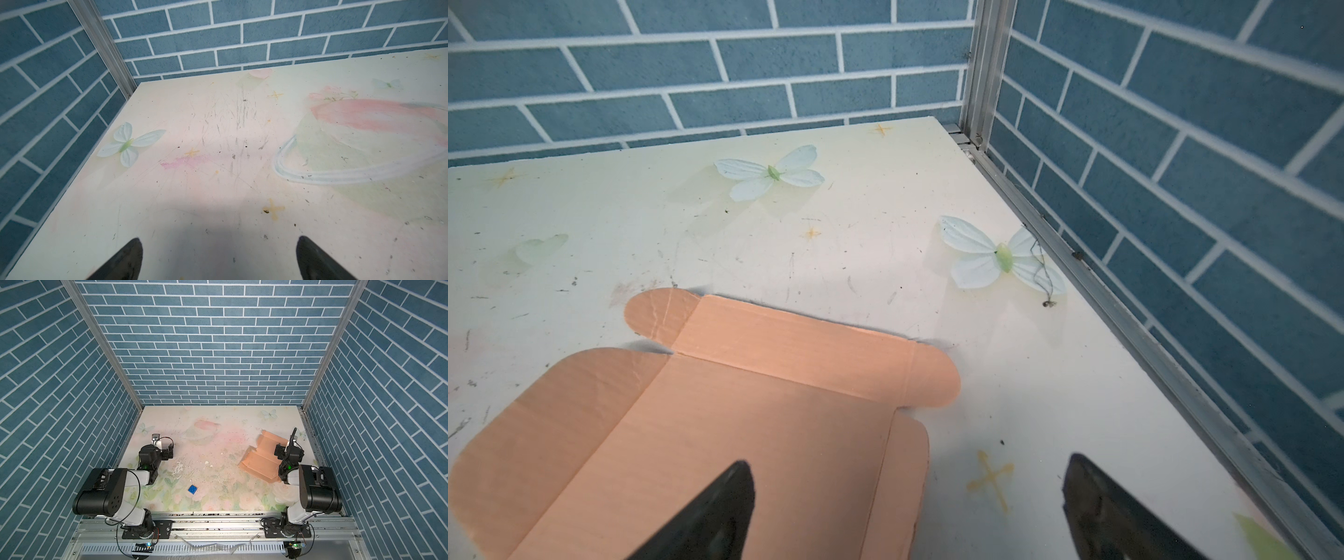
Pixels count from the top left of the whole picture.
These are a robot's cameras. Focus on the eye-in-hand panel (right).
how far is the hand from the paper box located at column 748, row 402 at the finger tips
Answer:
4.7 inches
